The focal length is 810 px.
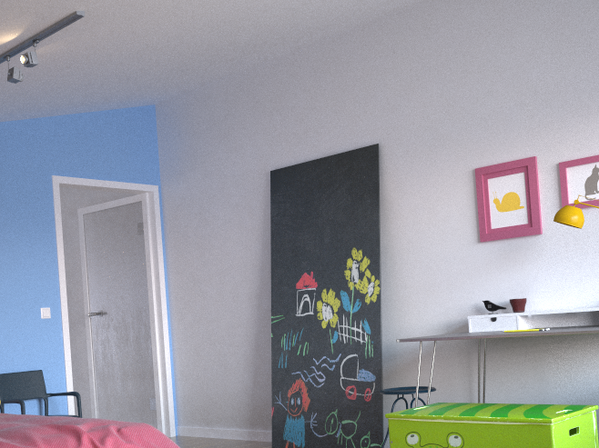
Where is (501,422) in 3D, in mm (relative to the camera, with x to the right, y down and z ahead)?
(855, 841, 3417)

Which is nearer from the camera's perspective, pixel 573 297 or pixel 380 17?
pixel 573 297

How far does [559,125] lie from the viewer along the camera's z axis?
466cm

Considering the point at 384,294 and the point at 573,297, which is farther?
the point at 384,294

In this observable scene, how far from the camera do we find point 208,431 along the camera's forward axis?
6.37m

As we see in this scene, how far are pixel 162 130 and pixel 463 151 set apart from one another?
2.86 m

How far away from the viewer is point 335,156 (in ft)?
18.4

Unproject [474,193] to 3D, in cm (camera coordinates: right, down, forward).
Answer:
(104, -18, 497)

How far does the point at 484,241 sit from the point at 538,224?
338 mm

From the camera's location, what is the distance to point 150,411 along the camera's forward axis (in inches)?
263

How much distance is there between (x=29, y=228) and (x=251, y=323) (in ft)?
5.91

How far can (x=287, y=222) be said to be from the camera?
229 inches

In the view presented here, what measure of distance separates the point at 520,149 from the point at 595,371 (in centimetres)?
132

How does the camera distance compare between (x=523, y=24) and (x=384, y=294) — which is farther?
(x=384, y=294)

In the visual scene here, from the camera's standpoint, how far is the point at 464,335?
4.16 meters

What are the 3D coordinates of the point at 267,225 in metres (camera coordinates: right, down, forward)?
(-0.24, 0.02, 6.05)

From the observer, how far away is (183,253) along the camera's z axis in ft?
21.8

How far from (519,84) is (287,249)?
191cm

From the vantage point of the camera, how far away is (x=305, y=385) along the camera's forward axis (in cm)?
550

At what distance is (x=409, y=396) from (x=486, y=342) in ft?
2.16

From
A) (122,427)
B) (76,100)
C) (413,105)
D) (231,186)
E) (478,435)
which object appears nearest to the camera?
(478,435)

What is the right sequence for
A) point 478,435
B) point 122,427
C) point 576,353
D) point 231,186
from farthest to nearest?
1. point 231,186
2. point 576,353
3. point 122,427
4. point 478,435

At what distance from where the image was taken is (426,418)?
3633 millimetres
